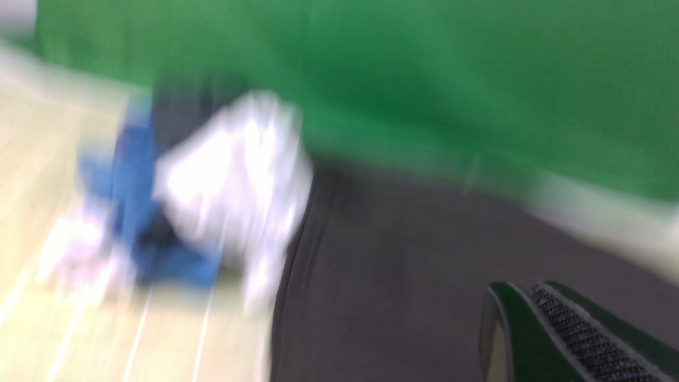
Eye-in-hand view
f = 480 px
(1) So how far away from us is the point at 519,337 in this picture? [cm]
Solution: roughly 9.2 cm
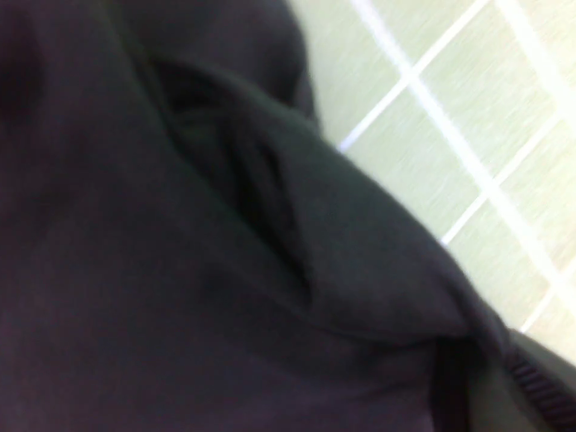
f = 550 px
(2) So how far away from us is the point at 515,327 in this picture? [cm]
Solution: roughly 19.3 cm
